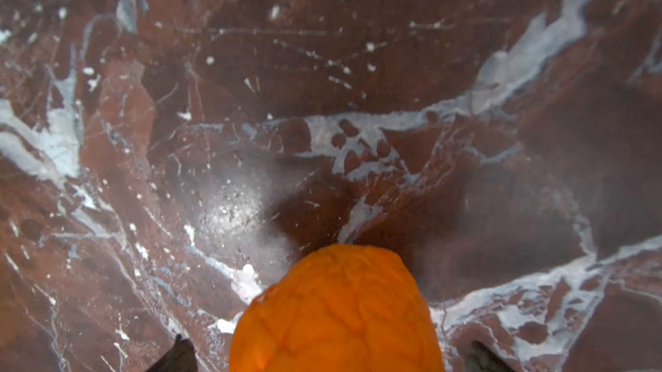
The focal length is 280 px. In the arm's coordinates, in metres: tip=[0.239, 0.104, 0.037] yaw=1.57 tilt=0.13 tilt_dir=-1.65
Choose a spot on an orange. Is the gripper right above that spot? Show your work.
Orange: pixel (337, 371)
Where the gripper would land: (338, 282)
Error right in the image: about 0.004 m
Error up in the image: about 0.022 m (measured in the arm's xy plane; from this camera angle, the point appears below the landing spot)
Image right, in the arm's axes = (cos(yaw), sin(yaw)) = (cos(1.57), sin(1.57)) = (0.001, 1.000)
Image up, in the arm's axes = (-sin(yaw), cos(yaw)) = (-1.000, 0.001)
Move = error right * image right + error up * image up = 0.004 * (0.001, 1.000) + 0.022 * (-1.000, 0.001) = (-0.022, 0.004) m
Target = tip + move = (0.239, 0.104) + (-0.022, 0.004) = (0.217, 0.108) m
Length of the move = sqrt((-0.022)^2 + 0.004^2) = 0.022 m
Lined up (within 0.02 m)? 0.022 >= 0.02, so no
